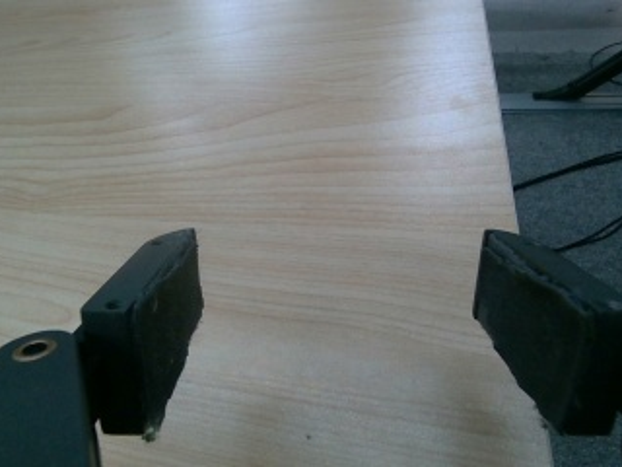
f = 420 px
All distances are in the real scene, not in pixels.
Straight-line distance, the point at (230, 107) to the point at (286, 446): 17 cm.
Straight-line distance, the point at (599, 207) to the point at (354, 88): 94 cm.
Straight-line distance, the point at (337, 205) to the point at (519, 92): 126 cm.
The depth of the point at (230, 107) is 23 cm.
